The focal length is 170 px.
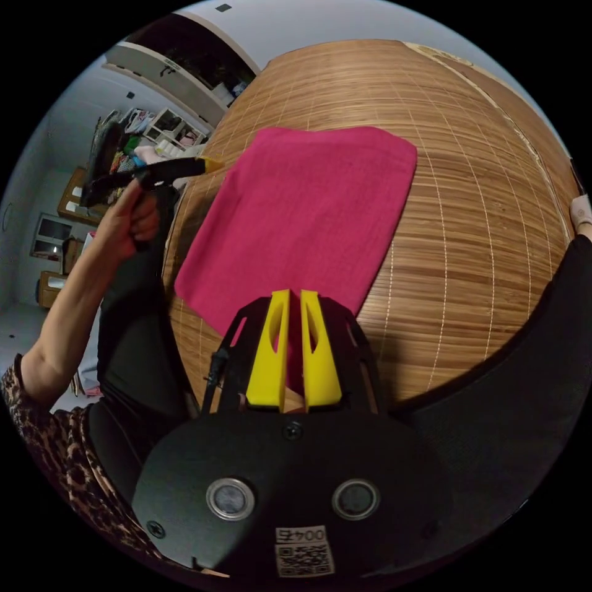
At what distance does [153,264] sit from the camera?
0.398 metres

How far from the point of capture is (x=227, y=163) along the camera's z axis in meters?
0.328

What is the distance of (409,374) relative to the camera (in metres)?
0.164

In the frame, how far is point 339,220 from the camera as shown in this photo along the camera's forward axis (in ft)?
0.673

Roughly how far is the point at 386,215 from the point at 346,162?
0.305ft

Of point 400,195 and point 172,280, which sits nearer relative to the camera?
point 400,195

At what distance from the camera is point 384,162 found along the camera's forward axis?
0.565ft

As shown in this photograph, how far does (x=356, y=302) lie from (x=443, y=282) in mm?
109

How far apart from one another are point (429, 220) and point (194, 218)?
45.4 cm

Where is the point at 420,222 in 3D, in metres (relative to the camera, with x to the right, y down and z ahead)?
(0.154, -0.091, 0.171)

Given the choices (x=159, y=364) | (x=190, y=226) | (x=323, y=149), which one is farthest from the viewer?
(x=190, y=226)

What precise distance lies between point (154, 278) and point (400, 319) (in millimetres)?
557

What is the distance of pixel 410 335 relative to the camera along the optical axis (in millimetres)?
169

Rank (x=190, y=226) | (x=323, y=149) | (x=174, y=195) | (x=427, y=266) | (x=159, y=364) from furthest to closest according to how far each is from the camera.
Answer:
(x=174, y=195), (x=190, y=226), (x=159, y=364), (x=323, y=149), (x=427, y=266)

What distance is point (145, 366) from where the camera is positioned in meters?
0.274

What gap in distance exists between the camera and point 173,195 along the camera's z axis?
0.529 meters

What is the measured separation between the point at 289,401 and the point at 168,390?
29.5cm

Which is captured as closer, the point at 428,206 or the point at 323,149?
the point at 428,206

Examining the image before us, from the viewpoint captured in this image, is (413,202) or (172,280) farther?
(172,280)

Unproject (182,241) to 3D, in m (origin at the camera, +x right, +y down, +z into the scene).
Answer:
(-0.281, -0.137, 0.362)

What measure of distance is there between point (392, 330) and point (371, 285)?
5.8 centimetres

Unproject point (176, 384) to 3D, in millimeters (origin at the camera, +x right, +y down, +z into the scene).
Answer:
(-278, 205, 313)

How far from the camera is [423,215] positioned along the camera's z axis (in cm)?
17.0
